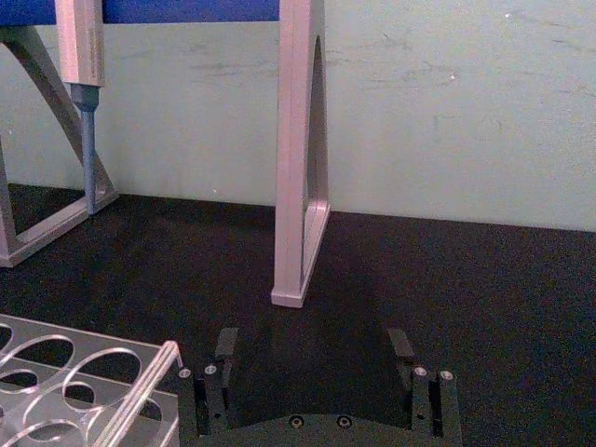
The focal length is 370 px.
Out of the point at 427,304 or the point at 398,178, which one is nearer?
the point at 427,304

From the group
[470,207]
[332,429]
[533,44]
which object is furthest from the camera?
[470,207]

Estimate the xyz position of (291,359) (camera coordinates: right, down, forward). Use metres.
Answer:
(-0.003, 0.094, 0.252)

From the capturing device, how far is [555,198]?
15.22 inches

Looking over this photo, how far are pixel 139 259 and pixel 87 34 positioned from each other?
7.74 inches

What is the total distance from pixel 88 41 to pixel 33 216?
278 millimetres

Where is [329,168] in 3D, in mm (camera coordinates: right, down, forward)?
(38, -63, 418)

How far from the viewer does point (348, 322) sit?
0.921 feet

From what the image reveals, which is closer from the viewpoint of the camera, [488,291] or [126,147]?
[488,291]

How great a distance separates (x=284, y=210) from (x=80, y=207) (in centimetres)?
29.3

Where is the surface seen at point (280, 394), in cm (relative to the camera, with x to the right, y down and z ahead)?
(-0.9, 10.7, 22.9)

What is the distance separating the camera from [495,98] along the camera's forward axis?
0.354m

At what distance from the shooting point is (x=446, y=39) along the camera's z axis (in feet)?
1.113

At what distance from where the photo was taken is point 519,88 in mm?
346

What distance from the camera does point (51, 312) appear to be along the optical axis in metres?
0.294

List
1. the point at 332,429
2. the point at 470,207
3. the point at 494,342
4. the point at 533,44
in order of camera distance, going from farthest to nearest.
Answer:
the point at 470,207 > the point at 533,44 > the point at 494,342 > the point at 332,429

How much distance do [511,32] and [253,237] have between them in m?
0.310

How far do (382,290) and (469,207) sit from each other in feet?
0.566

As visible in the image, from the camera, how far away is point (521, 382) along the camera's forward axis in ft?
0.757

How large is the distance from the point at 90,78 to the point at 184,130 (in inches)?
7.01

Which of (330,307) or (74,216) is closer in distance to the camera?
(330,307)

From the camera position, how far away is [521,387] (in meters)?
0.227

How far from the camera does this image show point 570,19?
315 millimetres
